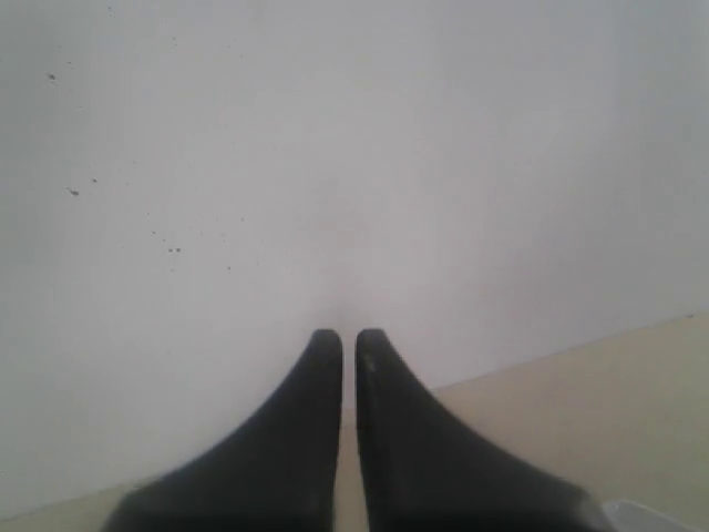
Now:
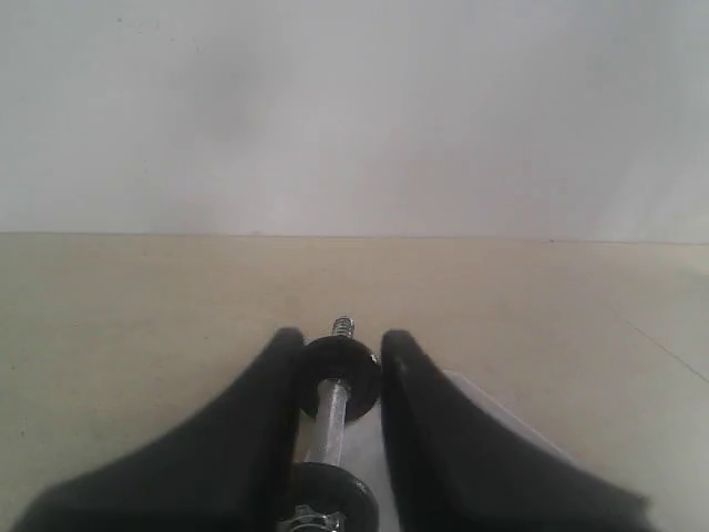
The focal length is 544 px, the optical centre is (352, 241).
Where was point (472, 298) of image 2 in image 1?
[614, 422]
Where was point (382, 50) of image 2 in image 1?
[443, 217]
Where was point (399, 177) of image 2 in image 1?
[497, 318]
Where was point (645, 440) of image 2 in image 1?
out of view
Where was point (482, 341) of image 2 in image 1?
[639, 469]
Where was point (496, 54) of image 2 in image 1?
[549, 184]
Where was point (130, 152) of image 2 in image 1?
[256, 368]
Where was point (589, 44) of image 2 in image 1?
[637, 146]
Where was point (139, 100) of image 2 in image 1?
[255, 324]
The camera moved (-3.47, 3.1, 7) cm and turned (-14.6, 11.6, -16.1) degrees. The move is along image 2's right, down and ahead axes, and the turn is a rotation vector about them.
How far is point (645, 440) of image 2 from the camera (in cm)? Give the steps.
Match in image 1: out of view, so can't triangulate
Depth by eye ≈ 66.7 cm
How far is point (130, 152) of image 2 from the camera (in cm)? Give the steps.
Match in image 1: (256, 368)
Lens distortion: small
Corrected for the turn = (256, 368) rotated by (14.6, -11.6, 16.1) degrees = (127, 183)
Disparity in y = 183 − 152 = 31 px
Pixels from centre = 183 − 241 = -58 px
Depth = (focal length × move down − pixels from centre × move ahead) / disparity = (544 × 3.1 − (-58) × 7) / 31 = (1686.4 − (-406)) / 31 = 2092.4 / 31 = 67.5 cm
